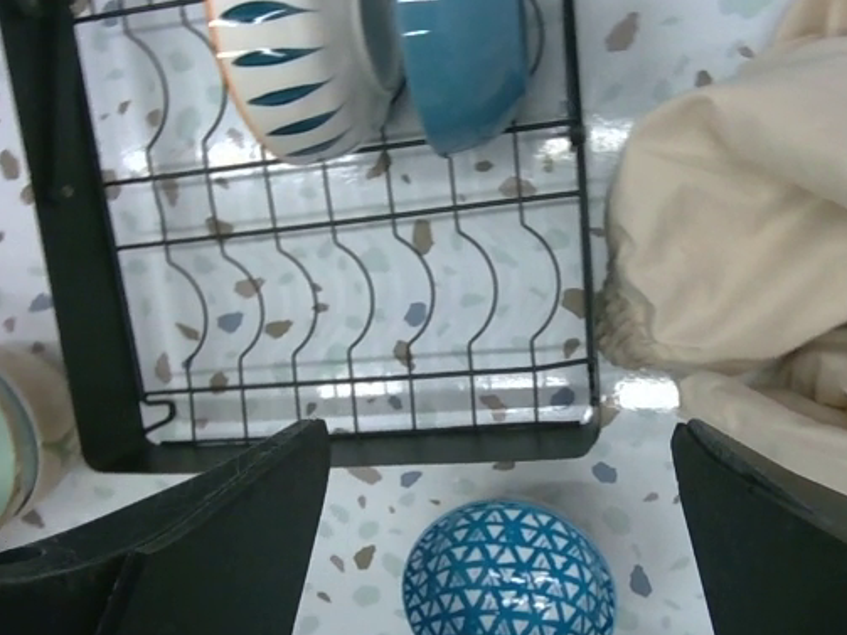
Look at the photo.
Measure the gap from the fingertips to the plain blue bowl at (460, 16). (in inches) roughly 7.1 inches
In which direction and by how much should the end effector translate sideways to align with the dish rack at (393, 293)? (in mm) left: 65 millimeters
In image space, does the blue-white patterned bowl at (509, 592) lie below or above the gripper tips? below
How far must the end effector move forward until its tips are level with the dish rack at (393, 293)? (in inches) roughly 7.7 inches
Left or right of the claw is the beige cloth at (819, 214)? right
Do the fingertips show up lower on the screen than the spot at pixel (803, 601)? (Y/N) N
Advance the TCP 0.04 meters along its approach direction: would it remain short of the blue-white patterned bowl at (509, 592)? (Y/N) Y
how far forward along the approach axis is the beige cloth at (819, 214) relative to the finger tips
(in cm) roughly 14.7 centimeters
